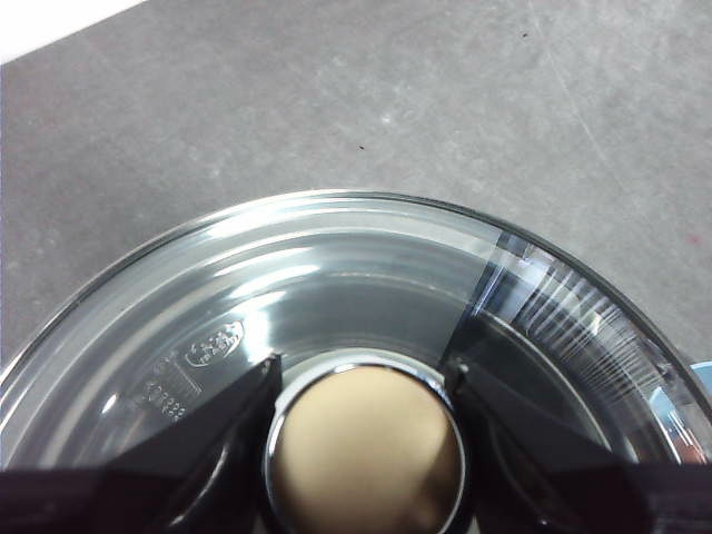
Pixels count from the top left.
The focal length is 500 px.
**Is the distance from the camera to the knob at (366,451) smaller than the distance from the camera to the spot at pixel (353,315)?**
Yes.

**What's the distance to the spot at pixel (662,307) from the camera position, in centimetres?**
36.7 cm.

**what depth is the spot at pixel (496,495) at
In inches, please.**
The spot at pixel (496,495) sits about 3.8 in away.

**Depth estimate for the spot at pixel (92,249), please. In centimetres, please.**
Its depth is about 37.1 cm.

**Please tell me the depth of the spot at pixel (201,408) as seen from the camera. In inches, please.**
Somewhere near 3.9 in.

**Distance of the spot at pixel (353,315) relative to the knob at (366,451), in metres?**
Around 0.096 m, point to point.

